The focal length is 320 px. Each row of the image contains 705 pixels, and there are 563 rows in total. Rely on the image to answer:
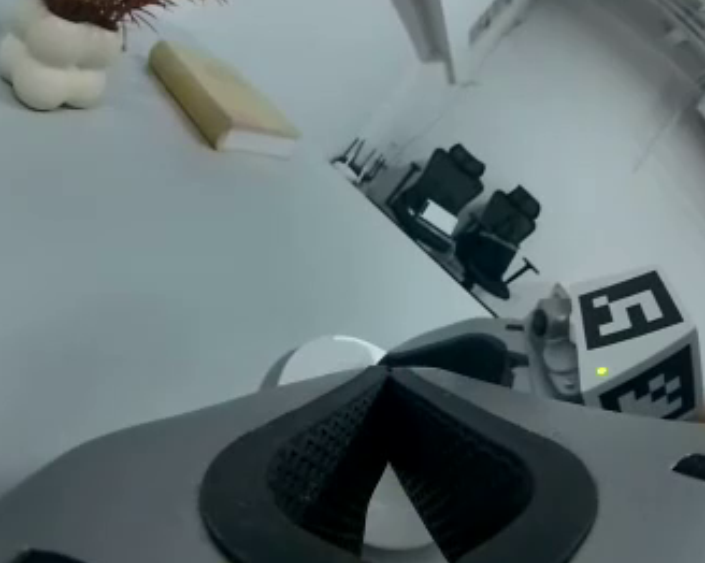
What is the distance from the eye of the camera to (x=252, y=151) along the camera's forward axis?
16.07 inches

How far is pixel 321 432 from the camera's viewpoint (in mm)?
77

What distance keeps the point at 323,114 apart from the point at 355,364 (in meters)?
1.652

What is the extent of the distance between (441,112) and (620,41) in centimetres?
186.0

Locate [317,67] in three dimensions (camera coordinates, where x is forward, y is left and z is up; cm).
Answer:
(120.5, 16.9, 91.3)

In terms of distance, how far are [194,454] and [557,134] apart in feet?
10.522

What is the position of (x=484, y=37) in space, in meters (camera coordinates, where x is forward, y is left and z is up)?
(1.943, -1.027, 1.872)

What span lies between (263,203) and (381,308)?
0.573 ft

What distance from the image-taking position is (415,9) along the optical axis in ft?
4.264

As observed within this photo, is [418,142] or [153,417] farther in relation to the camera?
[418,142]

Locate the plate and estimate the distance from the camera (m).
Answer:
(319, 357), 0.236 m

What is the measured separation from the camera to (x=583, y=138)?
2.273m

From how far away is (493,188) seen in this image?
8.841ft

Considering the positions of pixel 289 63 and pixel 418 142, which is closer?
pixel 289 63

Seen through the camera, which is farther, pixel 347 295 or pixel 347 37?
pixel 347 37

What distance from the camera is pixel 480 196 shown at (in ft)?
8.999

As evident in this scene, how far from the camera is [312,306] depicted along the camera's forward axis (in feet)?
0.941

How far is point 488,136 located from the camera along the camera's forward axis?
255.9 centimetres
